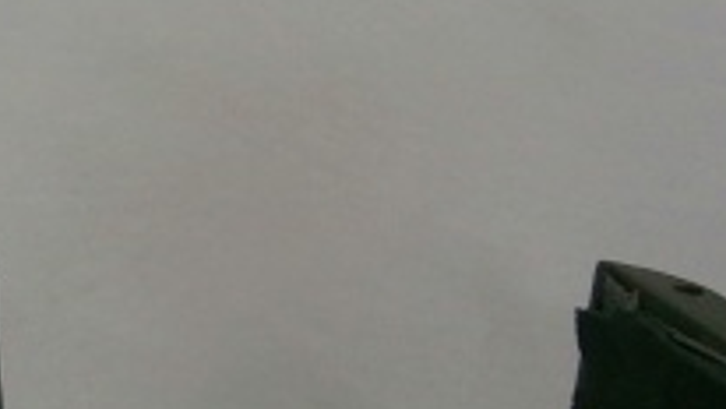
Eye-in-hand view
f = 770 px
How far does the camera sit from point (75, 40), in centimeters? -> Approx. 16.8 cm
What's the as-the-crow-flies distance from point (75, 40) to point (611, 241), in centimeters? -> Approx. 12.2 cm
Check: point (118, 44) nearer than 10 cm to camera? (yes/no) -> No
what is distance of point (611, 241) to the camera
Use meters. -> Approx. 0.164 m
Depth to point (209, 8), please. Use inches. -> Approx. 7.1 in
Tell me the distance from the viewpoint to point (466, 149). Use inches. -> Approx. 6.7 in
